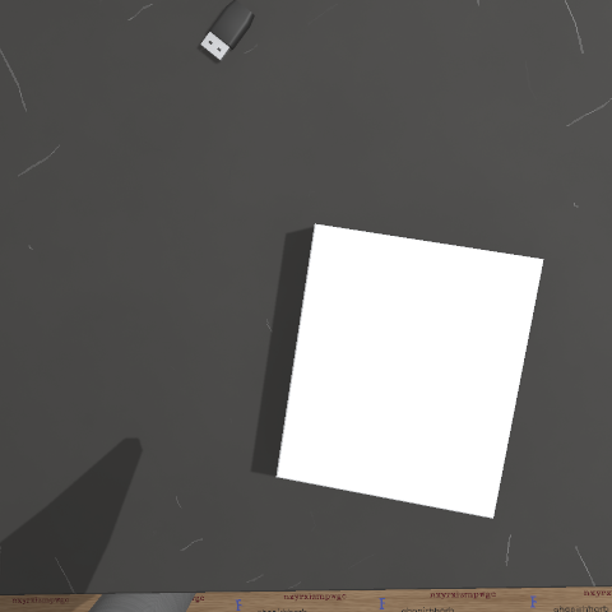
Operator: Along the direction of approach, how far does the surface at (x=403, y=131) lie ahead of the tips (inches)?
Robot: 11.9 in.
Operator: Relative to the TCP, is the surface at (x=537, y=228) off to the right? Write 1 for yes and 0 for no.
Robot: 1
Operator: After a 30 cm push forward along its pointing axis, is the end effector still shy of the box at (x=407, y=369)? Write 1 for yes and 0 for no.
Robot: 0
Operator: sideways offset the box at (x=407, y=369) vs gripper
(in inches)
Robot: 2.0 in right.
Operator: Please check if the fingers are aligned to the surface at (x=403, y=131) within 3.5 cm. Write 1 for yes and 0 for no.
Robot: 0
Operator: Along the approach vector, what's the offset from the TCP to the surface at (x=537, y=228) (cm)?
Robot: 27.6 cm.
